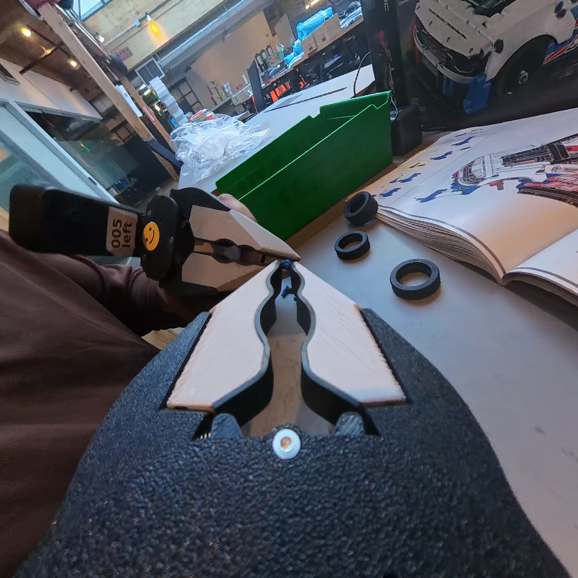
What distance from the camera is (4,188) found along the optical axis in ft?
10.36

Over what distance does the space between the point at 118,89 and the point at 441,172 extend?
5672 millimetres

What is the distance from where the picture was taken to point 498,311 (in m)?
0.19

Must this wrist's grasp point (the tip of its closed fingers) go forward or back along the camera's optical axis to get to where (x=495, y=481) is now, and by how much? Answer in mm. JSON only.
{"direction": "back", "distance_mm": 103}

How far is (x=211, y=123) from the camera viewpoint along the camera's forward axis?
75.4 cm

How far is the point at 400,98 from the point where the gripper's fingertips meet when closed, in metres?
0.49

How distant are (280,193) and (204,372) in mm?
336

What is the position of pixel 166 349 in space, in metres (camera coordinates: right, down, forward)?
(-0.040, 0.020, 0.079)

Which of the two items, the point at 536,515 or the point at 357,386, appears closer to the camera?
the point at 357,386

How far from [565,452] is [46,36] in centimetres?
706.6

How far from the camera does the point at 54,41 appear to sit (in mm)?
4154

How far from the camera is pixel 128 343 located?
0.995ft

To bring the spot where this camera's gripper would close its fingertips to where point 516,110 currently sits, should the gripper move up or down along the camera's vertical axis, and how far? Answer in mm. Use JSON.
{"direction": "up", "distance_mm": 210}

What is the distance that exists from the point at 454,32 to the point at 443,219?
289 millimetres

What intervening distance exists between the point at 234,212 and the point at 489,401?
0.21 m

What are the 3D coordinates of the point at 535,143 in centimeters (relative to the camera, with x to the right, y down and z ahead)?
(24.0, -14.1, 23.6)

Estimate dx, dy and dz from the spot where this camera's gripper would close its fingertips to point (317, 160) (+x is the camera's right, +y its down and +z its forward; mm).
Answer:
(43, -176, 207)

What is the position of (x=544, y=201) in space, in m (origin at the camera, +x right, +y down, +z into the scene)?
(0.204, -0.070, 0.194)

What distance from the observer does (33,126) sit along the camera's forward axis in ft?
11.62

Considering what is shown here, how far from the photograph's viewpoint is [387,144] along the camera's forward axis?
39.6cm

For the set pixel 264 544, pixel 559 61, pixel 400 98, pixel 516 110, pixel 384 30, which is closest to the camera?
pixel 264 544

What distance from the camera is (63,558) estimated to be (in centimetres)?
3.8

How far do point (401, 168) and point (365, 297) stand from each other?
0.24 metres

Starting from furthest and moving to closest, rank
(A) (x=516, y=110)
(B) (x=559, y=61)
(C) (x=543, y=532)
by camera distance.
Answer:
(A) (x=516, y=110) > (B) (x=559, y=61) > (C) (x=543, y=532)

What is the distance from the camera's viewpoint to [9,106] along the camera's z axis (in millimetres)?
3400

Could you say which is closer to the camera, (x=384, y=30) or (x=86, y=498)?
(x=86, y=498)
